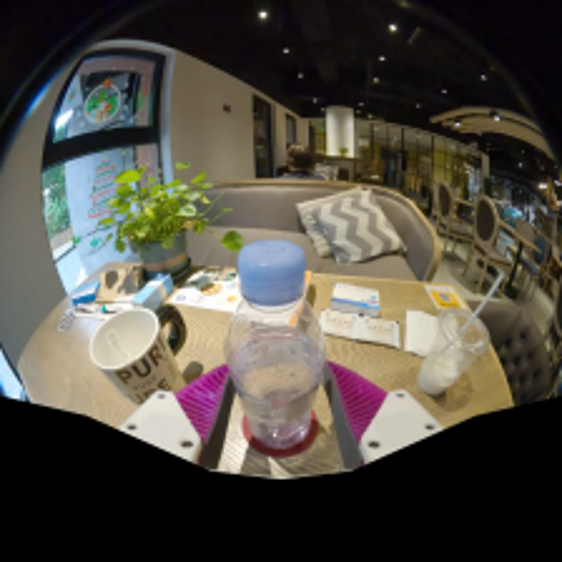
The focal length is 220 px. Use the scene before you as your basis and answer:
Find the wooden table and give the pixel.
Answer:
[51,372]

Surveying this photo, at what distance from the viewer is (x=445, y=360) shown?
0.20 metres

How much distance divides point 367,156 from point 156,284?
5.99 m

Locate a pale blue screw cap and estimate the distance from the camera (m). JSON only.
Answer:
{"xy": [272, 274], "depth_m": 0.083}

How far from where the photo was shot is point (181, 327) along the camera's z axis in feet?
0.82

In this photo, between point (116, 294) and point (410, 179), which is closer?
point (116, 294)

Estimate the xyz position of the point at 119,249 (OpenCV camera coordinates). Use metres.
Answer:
(-0.403, -0.074, 0.426)

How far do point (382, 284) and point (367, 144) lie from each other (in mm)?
5819

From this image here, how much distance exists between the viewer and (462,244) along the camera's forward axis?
2864 mm

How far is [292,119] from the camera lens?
4.59 metres

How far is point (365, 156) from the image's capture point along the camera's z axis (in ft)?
15.72

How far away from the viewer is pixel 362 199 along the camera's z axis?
43.85 inches

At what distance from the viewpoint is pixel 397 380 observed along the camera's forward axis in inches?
10.25

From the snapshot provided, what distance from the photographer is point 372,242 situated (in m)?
1.04

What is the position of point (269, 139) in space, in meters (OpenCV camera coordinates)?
(-0.256, -2.835, 3.763)

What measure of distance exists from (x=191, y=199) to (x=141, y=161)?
1503mm

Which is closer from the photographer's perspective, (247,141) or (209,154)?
(209,154)

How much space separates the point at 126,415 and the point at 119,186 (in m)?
0.50

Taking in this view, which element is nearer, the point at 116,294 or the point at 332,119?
the point at 116,294
